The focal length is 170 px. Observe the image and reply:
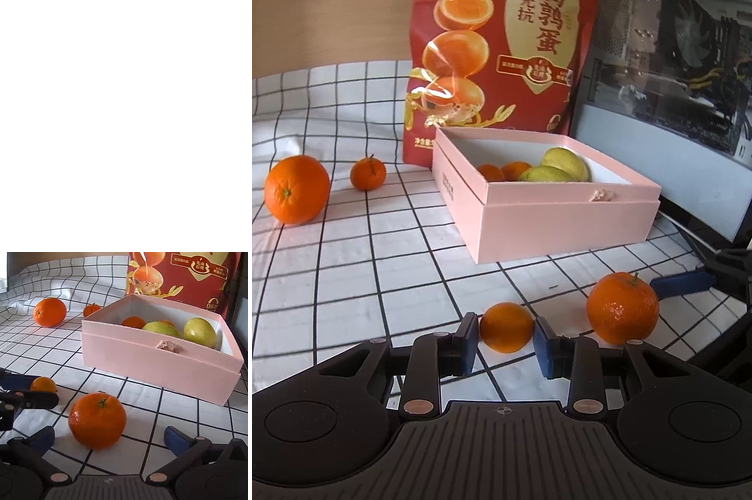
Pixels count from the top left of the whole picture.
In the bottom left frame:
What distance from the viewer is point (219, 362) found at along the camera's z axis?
0.163 metres

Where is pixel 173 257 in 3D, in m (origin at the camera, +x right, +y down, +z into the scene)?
(0.107, -0.247, 0.275)

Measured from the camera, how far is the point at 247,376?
24.7cm

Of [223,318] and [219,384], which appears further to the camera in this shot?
[223,318]

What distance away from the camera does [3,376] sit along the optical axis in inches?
5.89

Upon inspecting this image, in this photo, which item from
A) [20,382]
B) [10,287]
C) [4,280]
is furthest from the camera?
[10,287]

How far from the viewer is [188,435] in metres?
0.156

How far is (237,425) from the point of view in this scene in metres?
0.166

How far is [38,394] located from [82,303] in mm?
368

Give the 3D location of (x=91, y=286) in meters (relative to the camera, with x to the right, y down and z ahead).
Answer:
(-0.089, -0.260, 0.434)

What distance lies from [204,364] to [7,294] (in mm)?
709

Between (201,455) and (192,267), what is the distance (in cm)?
34.1

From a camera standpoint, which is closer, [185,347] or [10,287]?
[185,347]

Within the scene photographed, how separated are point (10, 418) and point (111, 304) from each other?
22.8cm

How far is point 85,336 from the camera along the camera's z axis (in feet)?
0.678

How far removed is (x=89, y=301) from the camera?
435mm

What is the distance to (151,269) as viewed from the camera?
1.026 feet
